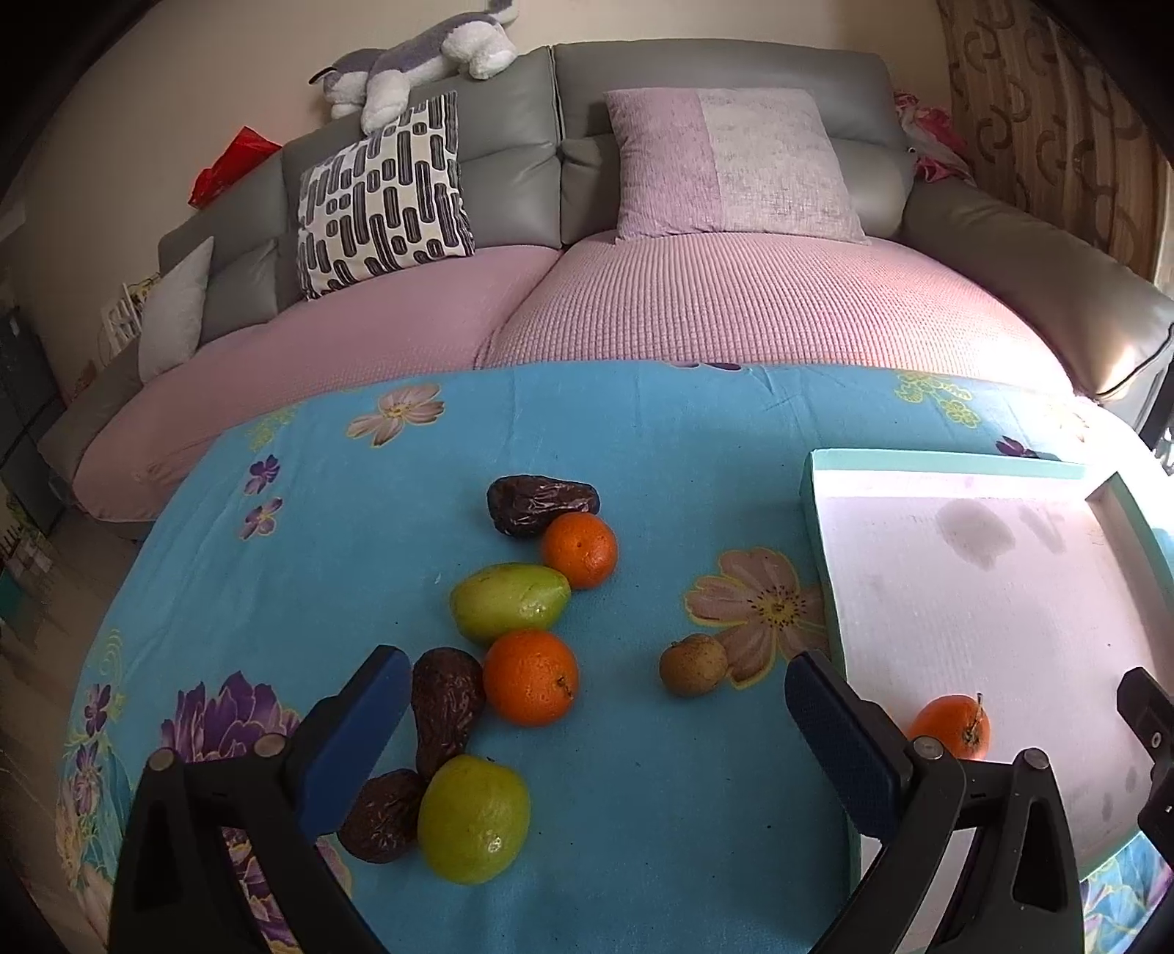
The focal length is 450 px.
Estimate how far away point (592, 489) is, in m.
0.23
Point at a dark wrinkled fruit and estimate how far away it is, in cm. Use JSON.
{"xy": [523, 501], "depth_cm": 21.8}
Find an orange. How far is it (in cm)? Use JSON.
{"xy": [532, 671], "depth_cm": 15.6}
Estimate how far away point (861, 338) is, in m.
0.35
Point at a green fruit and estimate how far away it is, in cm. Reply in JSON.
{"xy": [475, 809], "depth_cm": 12.3}
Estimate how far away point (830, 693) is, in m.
0.09
